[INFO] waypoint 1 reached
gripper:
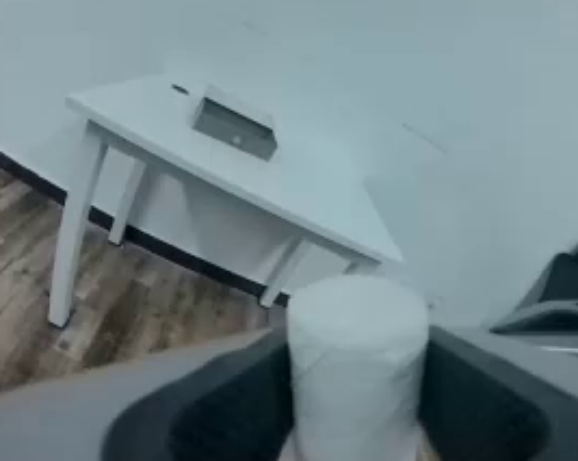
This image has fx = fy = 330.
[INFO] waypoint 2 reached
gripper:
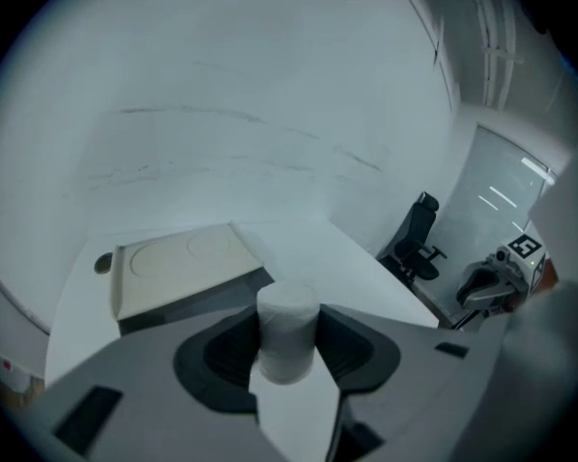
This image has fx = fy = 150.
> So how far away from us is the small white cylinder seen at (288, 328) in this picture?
7.7 cm.
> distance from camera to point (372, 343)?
4.5 cm.
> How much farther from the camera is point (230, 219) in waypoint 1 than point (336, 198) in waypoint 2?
76.4 cm.
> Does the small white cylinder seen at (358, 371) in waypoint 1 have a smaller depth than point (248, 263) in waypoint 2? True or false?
True.
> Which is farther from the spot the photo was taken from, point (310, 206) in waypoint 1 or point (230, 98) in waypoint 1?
Point (230, 98) in waypoint 1.
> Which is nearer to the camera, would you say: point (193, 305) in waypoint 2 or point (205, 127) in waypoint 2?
Point (193, 305) in waypoint 2.
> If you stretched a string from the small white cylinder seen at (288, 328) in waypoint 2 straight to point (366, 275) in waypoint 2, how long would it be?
42.7 cm.
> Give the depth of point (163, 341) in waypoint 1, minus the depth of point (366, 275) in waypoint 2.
76.2 cm.
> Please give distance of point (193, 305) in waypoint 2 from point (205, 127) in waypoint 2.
35.9 cm.
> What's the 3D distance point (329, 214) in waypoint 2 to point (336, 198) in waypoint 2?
8.5 cm.
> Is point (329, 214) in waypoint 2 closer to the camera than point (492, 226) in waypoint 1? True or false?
True.
